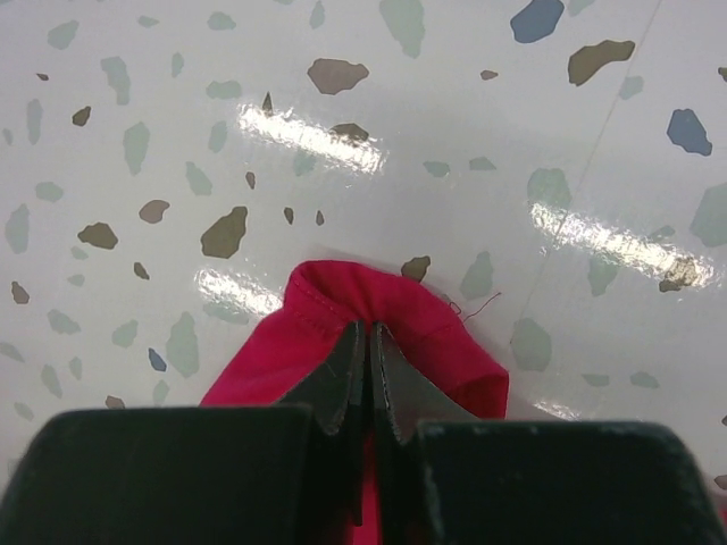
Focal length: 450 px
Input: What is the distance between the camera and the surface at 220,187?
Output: 16.7cm
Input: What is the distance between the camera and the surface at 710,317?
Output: 13.7cm
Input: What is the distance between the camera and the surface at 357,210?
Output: 15.7cm
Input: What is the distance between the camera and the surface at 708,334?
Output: 13.8cm
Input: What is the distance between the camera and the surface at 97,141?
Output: 17.6cm
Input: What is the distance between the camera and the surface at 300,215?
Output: 16.2cm
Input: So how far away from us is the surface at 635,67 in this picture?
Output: 13.2cm
